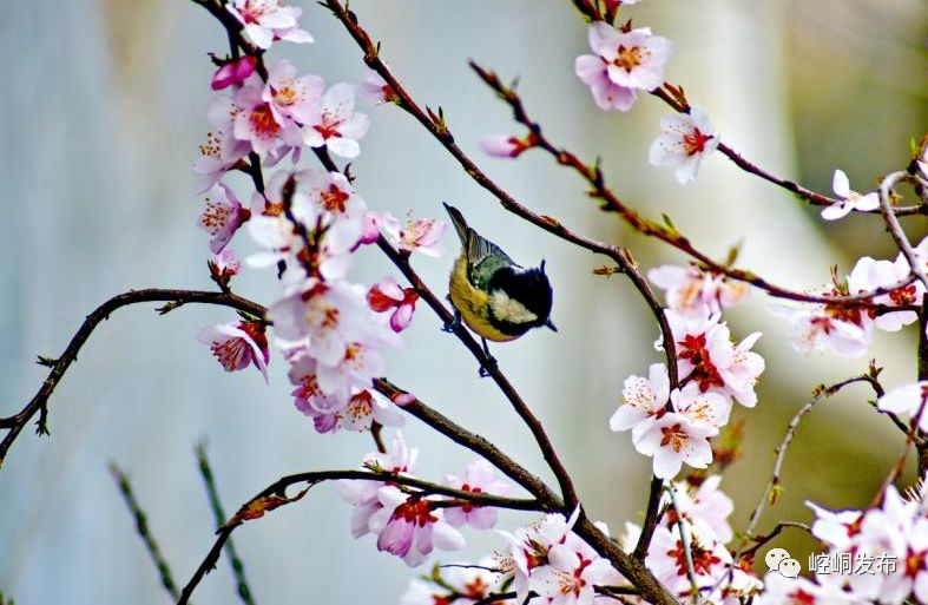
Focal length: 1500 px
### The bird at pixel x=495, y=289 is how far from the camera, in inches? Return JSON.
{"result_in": 29.4}

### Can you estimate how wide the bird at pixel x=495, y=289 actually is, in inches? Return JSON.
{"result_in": 2.2}

